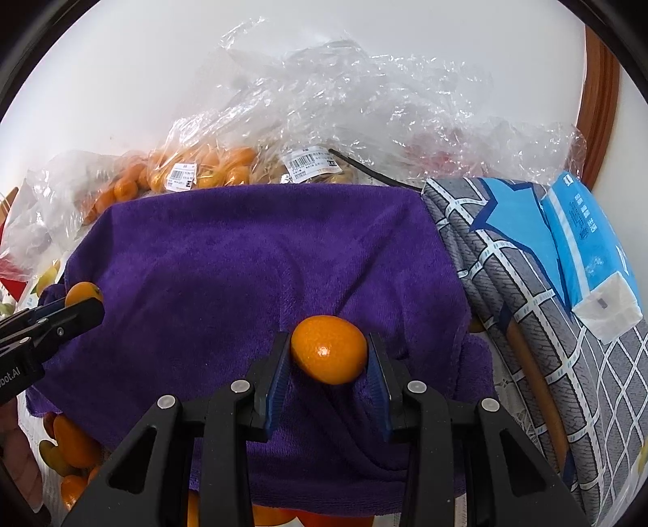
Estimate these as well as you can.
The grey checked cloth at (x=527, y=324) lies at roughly 106 mm from the camera.
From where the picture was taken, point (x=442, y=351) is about 116 mm away.
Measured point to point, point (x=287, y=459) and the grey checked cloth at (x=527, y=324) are 145 mm apart.
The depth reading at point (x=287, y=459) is 96 mm.
